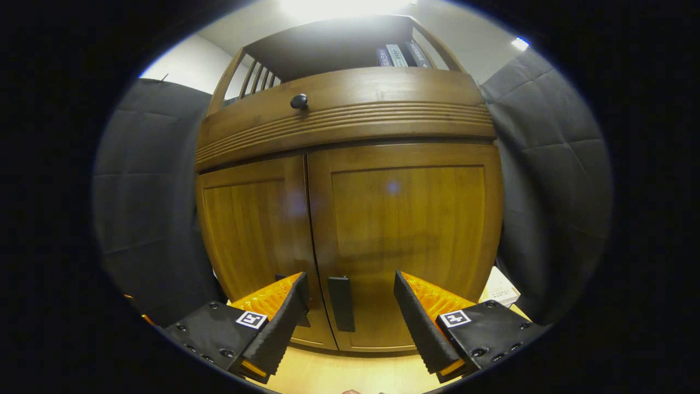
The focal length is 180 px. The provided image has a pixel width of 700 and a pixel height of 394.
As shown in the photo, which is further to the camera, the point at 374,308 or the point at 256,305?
the point at 374,308

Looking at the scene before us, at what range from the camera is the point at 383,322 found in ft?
0.807

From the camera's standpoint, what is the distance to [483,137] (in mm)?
181

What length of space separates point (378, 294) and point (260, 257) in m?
0.212

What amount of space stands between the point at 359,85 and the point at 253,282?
0.442 m

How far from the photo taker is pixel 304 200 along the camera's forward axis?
0.235 meters

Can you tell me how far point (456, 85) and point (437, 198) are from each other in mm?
209

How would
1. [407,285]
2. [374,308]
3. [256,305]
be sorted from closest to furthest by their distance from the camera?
[256,305]
[407,285]
[374,308]

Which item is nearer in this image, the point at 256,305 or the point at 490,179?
the point at 256,305

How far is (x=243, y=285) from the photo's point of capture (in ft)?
0.948

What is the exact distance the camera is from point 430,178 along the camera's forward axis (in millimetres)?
202

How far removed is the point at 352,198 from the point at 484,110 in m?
0.257

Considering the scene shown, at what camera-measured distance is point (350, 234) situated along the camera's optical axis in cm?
23.1

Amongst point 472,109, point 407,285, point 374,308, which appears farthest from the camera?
point 374,308

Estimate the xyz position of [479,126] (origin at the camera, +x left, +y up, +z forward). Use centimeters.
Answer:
(-18.4, 12.1, 17.8)

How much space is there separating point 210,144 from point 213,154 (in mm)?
32

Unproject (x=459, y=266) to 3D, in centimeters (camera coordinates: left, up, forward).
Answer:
(-16.2, -11.0, 21.0)

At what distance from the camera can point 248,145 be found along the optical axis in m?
0.239

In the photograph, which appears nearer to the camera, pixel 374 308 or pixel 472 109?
pixel 472 109

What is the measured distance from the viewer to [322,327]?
0.267 m

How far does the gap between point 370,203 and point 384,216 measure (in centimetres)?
2.5

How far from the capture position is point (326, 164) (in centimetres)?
22.3

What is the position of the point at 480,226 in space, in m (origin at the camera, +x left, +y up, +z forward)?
(-0.183, -0.041, 0.196)
